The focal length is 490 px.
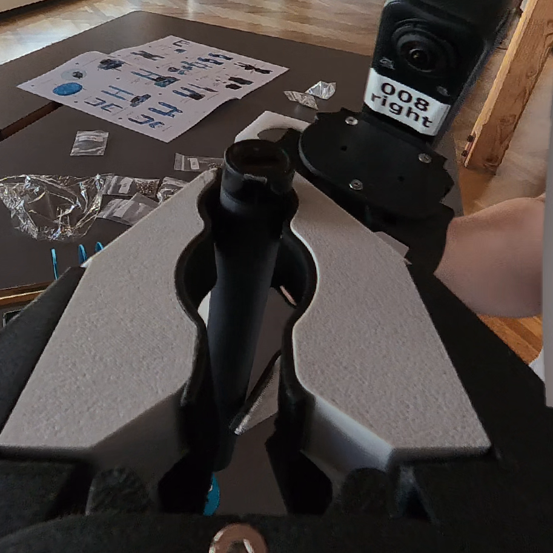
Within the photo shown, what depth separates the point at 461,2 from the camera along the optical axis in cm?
16.7

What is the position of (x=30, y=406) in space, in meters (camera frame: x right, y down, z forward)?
(-0.035, 0.017, 0.071)

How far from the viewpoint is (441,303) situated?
0.089 m

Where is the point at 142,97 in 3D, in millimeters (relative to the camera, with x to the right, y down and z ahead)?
(-212, -291, 730)

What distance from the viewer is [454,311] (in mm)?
88

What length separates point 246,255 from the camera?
0.126m

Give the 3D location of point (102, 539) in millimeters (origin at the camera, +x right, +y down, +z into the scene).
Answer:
(-19, 27, 55)

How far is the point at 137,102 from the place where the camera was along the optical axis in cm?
71.3

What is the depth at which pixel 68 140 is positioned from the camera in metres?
0.607

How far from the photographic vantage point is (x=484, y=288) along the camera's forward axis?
1.192 feet

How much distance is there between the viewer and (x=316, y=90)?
0.836 meters

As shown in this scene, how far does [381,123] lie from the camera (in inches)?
9.53
